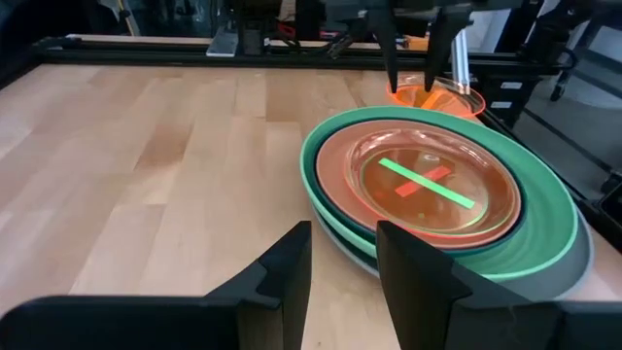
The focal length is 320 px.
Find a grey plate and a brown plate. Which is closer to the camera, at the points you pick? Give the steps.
Grey plate: pixel (547, 285), depth ≈ 24.6 cm
Brown plate: pixel (372, 192), depth ≈ 29.6 cm
Compare the depths: 24.6 < 29.6
Answer: grey plate
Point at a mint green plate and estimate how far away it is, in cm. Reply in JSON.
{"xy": [530, 252], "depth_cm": 26.1}
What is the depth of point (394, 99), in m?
0.53
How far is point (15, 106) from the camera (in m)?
0.43
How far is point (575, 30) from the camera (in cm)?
61.6
